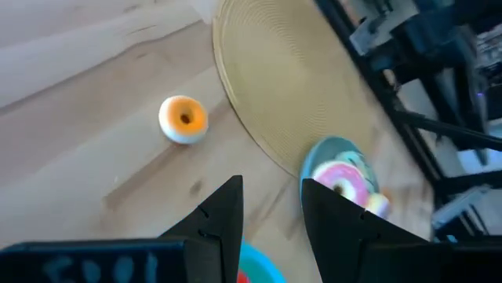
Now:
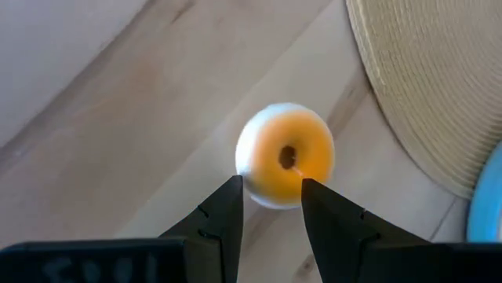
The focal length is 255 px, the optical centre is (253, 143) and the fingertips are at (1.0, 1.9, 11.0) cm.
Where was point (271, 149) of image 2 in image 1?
[176, 112]
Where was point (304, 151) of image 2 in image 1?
[191, 117]
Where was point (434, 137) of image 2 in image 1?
[272, 138]
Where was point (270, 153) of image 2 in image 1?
[175, 114]
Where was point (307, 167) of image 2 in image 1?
[194, 124]
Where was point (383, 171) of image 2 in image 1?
[243, 150]
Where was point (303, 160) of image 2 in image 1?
[192, 121]
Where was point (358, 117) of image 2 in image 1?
[225, 120]
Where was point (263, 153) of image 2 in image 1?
[172, 114]
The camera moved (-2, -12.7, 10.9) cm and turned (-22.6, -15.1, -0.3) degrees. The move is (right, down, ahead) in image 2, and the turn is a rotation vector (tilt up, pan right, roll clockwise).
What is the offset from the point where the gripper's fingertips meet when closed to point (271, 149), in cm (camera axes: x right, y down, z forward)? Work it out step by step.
Same point in image 1: (176, 112)
Lens distortion: small
With the camera's turn undone = (176, 112) rotated by (22.6, 15.1, 0.3) degrees = (241, 2)
Parallax in y = 2 - 149 = -147 px
Pixels from centre = 2 - 143 = -141 px
Depth = (focal length · move down - pixels from centre · move ahead) / parallax = (255 · (-12.7) - (-141) · 10.9) / (-147) = (-3238.5 - (-1536.9)) / (-147) = -1701.6 / (-147) = 11.6 cm
Right of the camera = (x - centre x) · depth / focal length = (271 - 253) · 11.6 / 255 = 0.8 cm
Down from the camera = (y - centre y) · depth / focal length = (149 - 143) · 11.6 / 255 = 0.3 cm
Offset = (right, down, depth) - fingertips = (0.8, 0.3, 11.6) - (1.0, 1.9, 11.0) = (-0.2, -1.6, 0.6) cm
Would the fingertips close on that exact spot? maybe
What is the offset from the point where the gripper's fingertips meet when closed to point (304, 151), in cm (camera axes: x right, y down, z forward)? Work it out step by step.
Same point in image 1: (191, 117)
Lens distortion: small
With the camera's turn undone = (191, 117) rotated by (22.6, 15.1, 0.3) degrees = (257, 7)
Parallax in y = 7 - 151 = -144 px
Pixels from centre = 7 - 143 = -136 px
Depth = (focal length · move down - pixels from centre · move ahead) / parallax = (255 · (-12.7) - (-136) · 10.9) / (-144) = (-3238.5 - (-1482.4)) / (-144) = -1756.1 / (-144) = 12.2 cm
Right of the camera = (x - centre x) · depth / focal length = (304 - 253) · 12.2 / 255 = 2.4 cm
Down from the camera = (y - centre y) · depth / focal length = (151 - 143) · 12.2 / 255 = 0.4 cm
Offset = (right, down, depth) - fingertips = (2.4, 0.4, 12.2) - (1.0, 1.9, 11.0) = (1.4, -1.5, 1.2) cm
Would the fingertips close on that exact spot? no
